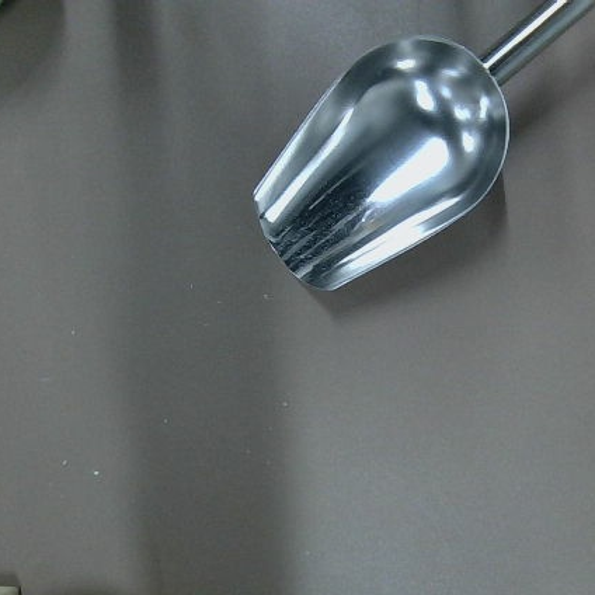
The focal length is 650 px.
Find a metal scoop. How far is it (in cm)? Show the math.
Pixel: (388, 155)
Edges: (359, 60), (494, 183)
Size in the image = √((494 - 359)² + (183 - 60)²) = 183 px
Actual size ≈ 9.4 cm
Distance = focal length × actual size / size in the image = 650 × 9.4 / 183 = 33.4 cm
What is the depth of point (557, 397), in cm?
36.8
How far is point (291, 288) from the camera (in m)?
0.374
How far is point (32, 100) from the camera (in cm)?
37.9
